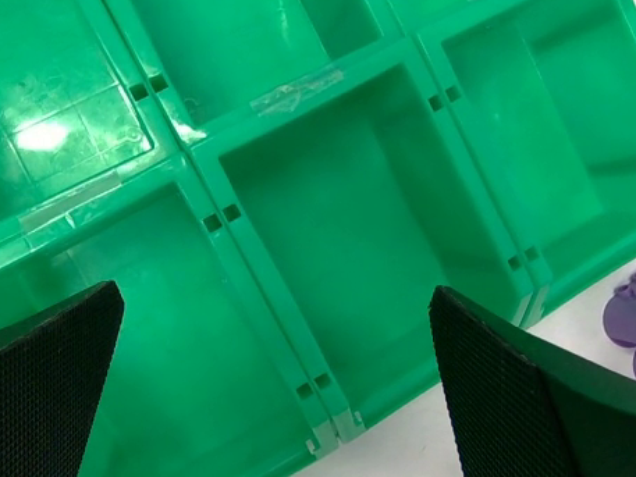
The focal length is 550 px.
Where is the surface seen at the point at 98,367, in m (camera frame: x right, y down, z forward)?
(-0.055, 0.032, 0.134)

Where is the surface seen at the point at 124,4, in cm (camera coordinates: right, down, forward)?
(-8.8, -10.6, 24.0)

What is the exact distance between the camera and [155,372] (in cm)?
31.1

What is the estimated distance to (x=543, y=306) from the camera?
309 mm

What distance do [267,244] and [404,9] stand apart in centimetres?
14.8

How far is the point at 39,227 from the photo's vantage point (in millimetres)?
226

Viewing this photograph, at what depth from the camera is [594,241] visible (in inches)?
13.50

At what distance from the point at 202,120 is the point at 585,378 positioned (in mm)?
273

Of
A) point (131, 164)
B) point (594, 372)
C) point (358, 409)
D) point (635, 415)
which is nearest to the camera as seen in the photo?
point (635, 415)

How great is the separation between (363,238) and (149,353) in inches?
5.68

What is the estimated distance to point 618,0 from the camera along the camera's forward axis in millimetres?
285

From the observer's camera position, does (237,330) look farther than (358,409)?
Yes

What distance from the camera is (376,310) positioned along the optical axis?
1.113 feet

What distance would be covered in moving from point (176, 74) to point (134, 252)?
4.24 inches

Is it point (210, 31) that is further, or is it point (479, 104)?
point (479, 104)

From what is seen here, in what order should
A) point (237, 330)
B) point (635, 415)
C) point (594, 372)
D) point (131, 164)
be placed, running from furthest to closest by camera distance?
point (237, 330) → point (131, 164) → point (594, 372) → point (635, 415)

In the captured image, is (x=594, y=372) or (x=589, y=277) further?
(x=589, y=277)

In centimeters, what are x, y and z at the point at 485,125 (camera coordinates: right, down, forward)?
(10.7, -7.3, 35.4)

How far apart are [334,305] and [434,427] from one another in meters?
0.10

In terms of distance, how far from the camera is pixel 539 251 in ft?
0.91

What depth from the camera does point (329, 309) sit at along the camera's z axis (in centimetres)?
33.2

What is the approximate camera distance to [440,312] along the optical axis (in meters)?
0.14

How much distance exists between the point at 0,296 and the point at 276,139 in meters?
0.15
